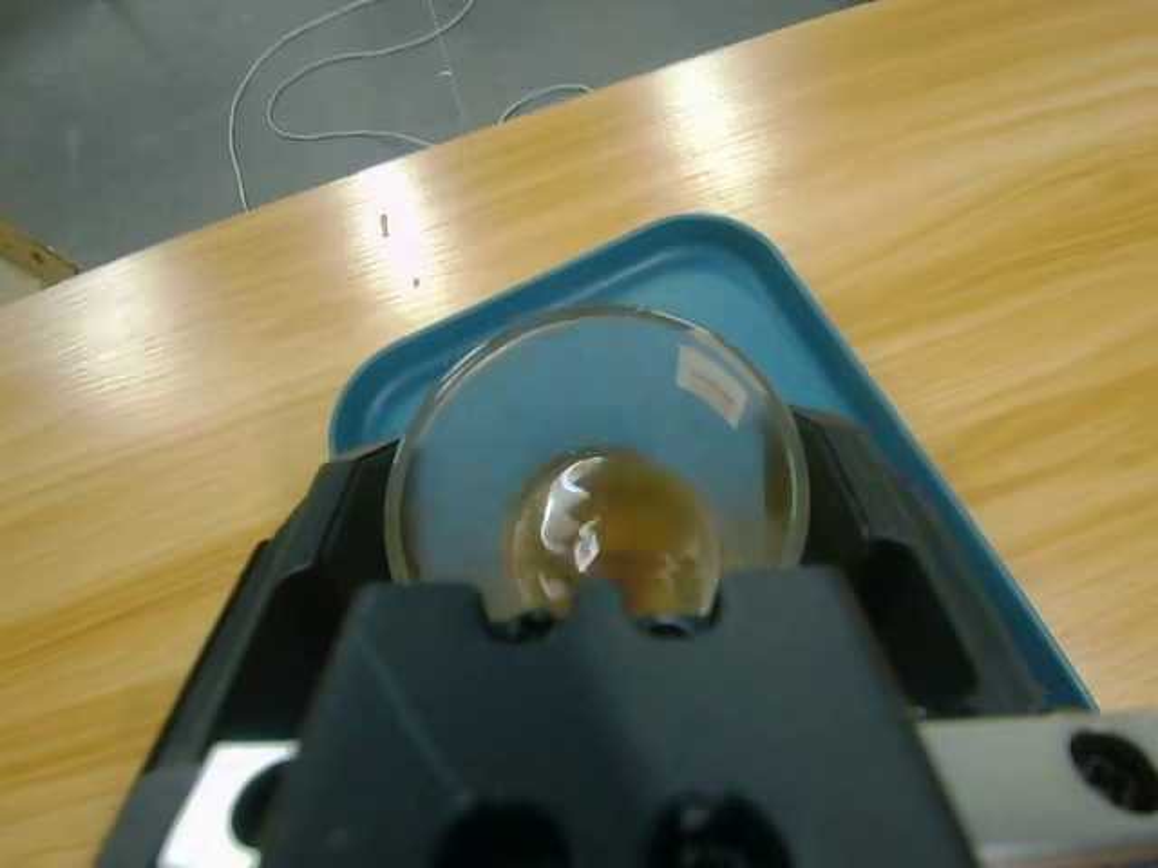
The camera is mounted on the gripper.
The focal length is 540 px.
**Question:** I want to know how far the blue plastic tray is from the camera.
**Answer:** approximately 19.5 cm

